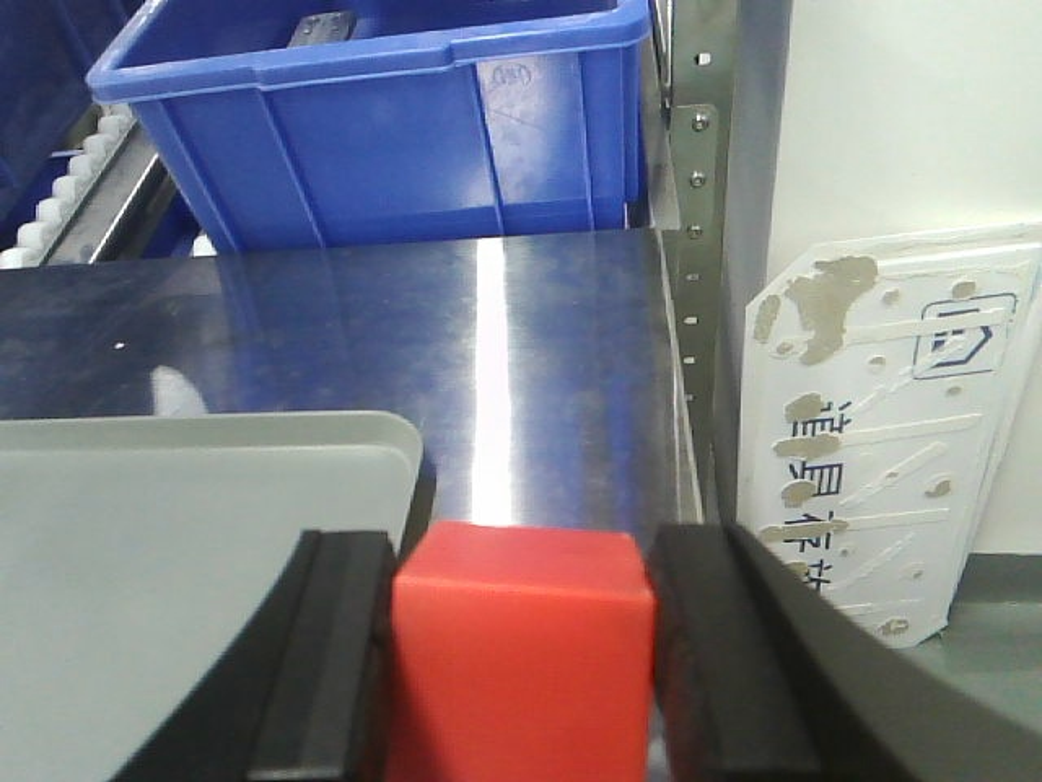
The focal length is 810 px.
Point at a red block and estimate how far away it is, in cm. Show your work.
Location: (521, 654)
Endpoints: (394, 650), (652, 658)
Apparent size = √((652 - 394)² + (658 - 650)²) = 258 px
True size ≈ 3.2 cm
Depth = focal length · true size / apparent size = 810 · 3.2 / 258 = 10.0 cm
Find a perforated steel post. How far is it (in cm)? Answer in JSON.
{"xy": [700, 245], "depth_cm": 72.9}
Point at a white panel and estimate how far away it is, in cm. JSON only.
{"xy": [888, 424], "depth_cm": 91.7}
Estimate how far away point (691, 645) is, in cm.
9.2
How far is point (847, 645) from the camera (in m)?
0.083
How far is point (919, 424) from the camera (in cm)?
91.9
